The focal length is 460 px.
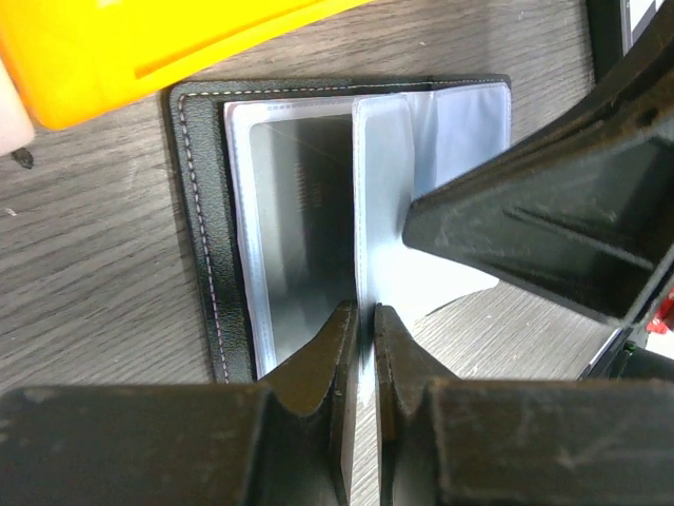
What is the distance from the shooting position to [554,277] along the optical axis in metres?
0.152

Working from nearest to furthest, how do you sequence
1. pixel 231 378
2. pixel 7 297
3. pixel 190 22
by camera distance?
pixel 190 22
pixel 7 297
pixel 231 378

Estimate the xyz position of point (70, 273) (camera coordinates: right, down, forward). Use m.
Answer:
(-0.063, 0.005, 0.113)

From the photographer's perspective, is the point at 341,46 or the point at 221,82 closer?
the point at 221,82

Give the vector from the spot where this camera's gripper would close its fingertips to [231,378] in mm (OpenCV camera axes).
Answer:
(-43, 22, 2)

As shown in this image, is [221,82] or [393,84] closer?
[221,82]

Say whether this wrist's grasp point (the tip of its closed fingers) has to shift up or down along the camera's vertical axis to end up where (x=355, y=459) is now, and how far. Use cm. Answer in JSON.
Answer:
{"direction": "down", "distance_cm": 7.5}

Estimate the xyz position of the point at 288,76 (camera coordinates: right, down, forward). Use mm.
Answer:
(-14, -53, 137)

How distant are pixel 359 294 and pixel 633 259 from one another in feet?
0.282

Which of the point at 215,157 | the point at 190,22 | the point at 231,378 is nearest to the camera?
the point at 190,22

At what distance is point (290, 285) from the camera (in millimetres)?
154

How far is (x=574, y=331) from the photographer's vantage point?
364 mm

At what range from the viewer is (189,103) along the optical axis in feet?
0.395

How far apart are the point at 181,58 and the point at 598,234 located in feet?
0.419

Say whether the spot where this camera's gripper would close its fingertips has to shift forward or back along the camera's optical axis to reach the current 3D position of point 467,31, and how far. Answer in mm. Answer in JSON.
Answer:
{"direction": "forward", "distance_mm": 35}

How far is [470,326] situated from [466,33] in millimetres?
147

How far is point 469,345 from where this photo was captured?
0.822 feet

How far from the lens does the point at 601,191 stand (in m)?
0.134

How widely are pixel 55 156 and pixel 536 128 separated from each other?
22.3cm

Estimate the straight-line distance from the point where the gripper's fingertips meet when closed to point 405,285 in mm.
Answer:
34

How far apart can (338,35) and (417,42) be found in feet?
0.126

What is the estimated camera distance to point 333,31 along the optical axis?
0.143 meters

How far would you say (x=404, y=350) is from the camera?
98 mm

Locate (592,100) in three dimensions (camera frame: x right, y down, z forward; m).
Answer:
(0.086, -0.051, 0.146)

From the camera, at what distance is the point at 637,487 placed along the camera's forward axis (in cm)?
2.8

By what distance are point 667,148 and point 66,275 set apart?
0.162 metres

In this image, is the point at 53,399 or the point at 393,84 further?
the point at 393,84
